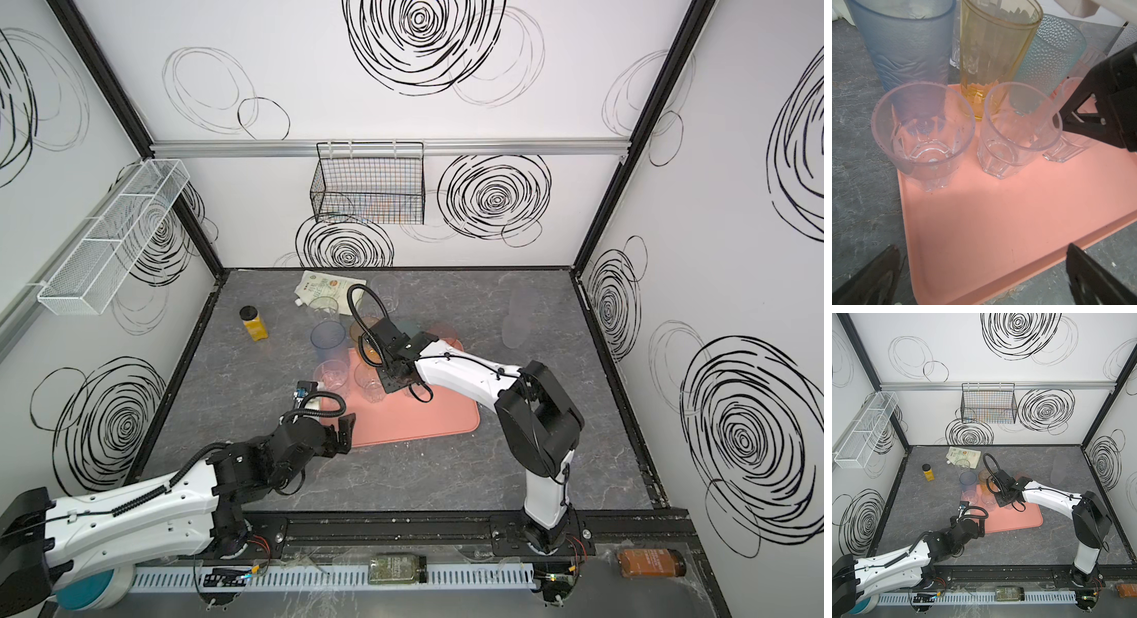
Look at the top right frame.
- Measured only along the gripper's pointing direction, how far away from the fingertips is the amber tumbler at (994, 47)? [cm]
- 13cm
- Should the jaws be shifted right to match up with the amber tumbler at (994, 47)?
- yep
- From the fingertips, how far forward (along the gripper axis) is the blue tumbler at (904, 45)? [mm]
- 92mm
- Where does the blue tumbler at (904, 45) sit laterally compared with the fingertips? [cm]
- left: 6cm
